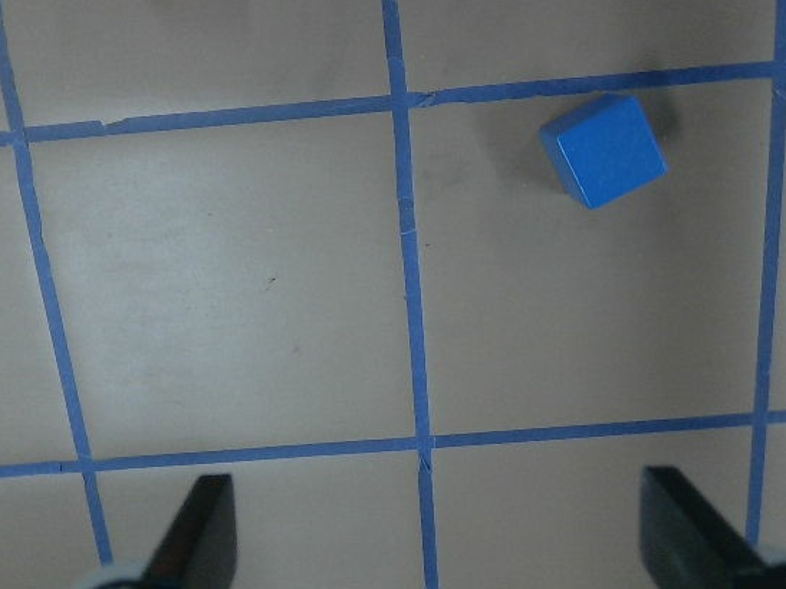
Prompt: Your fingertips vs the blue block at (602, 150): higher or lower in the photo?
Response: lower

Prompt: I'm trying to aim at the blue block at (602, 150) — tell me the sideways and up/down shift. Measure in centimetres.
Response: 11.0 cm right; 8.6 cm up

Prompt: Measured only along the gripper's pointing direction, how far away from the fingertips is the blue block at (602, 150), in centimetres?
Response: 22.5 cm

